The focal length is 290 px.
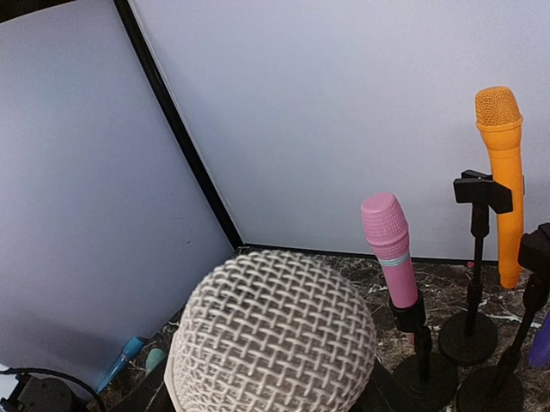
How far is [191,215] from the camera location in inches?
35.25

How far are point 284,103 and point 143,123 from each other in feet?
1.390

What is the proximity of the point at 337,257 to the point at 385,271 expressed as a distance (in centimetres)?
45.3

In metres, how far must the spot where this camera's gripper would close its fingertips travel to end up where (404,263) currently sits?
0.233

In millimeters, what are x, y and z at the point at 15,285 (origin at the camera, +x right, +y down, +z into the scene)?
(-582, 183, 490)

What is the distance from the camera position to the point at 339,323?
0.227 ft

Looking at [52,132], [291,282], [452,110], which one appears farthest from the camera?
[52,132]

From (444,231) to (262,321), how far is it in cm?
61.7

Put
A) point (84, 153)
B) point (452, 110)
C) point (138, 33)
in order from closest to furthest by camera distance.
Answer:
point (452, 110), point (84, 153), point (138, 33)

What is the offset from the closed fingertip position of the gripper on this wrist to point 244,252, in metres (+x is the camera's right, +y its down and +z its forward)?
(-0.074, 0.097, 0.838)

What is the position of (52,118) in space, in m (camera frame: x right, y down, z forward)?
(-0.525, -0.216, 0.566)

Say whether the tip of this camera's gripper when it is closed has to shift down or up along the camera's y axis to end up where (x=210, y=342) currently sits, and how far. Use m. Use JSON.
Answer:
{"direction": "up", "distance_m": 0.020}

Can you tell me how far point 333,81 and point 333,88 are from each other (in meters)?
0.014

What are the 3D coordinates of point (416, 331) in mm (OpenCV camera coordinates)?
(177, 149, 298)

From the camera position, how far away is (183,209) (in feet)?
2.873

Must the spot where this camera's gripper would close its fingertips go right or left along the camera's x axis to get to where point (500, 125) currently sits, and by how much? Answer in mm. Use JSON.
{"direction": "right", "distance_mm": 204}

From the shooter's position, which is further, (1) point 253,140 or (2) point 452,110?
(1) point 253,140

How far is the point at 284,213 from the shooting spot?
0.812m

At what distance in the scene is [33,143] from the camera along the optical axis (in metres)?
0.532

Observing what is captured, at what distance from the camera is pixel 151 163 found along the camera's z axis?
2.595 feet

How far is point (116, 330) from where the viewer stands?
0.681 metres

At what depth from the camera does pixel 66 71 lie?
0.580 meters

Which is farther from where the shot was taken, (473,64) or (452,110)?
(452,110)

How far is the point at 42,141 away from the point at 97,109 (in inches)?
6.81

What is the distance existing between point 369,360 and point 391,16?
0.506m

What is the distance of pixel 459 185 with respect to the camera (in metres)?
0.277
